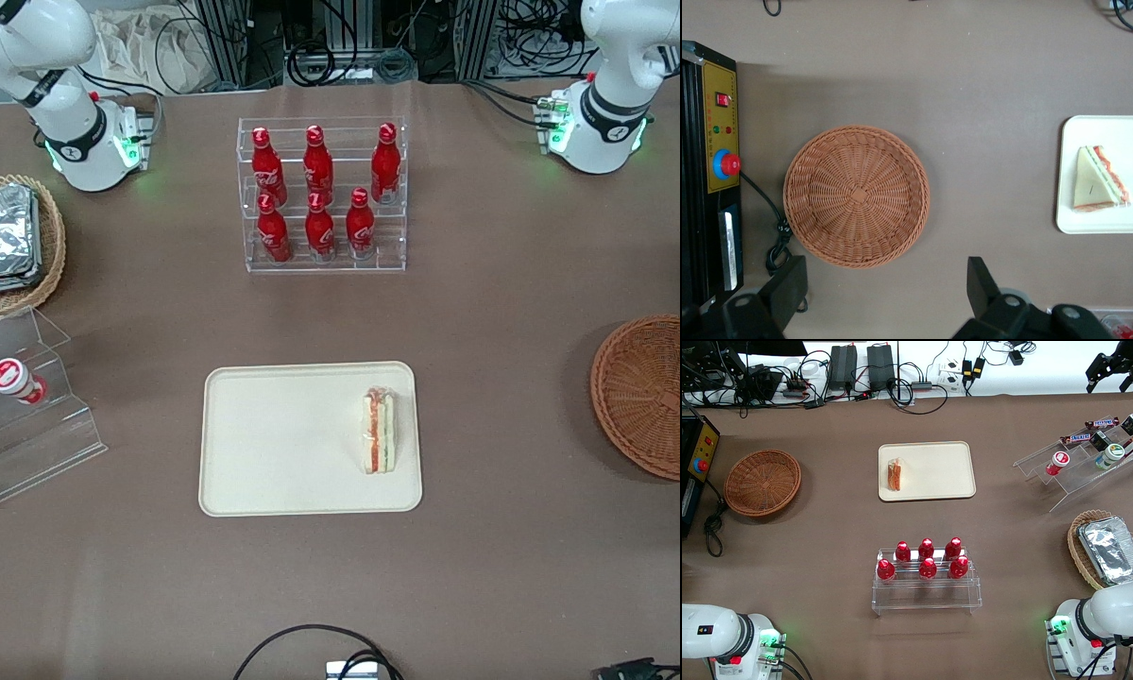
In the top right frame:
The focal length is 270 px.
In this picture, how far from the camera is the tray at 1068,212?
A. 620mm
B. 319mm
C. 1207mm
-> A. 620mm
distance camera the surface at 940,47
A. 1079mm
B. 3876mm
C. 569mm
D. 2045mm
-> C. 569mm
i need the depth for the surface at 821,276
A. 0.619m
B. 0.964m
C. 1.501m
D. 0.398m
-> A. 0.619m
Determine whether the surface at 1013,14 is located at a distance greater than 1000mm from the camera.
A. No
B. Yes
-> A. No
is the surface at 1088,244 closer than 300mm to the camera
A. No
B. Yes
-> A. No
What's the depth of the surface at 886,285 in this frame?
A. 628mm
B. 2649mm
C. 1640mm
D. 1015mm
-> A. 628mm
